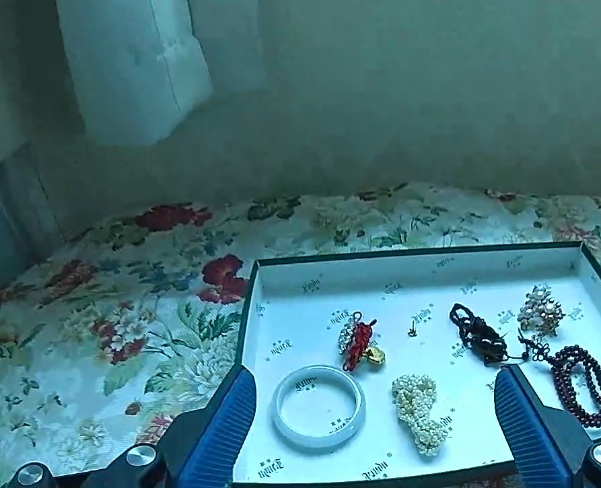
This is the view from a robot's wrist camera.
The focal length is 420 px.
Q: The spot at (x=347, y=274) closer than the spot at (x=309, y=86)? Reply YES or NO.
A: YES
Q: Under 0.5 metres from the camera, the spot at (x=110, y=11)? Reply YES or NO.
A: YES
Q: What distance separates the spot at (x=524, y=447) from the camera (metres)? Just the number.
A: 0.083
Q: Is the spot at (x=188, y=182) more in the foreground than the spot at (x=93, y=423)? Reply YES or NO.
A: NO
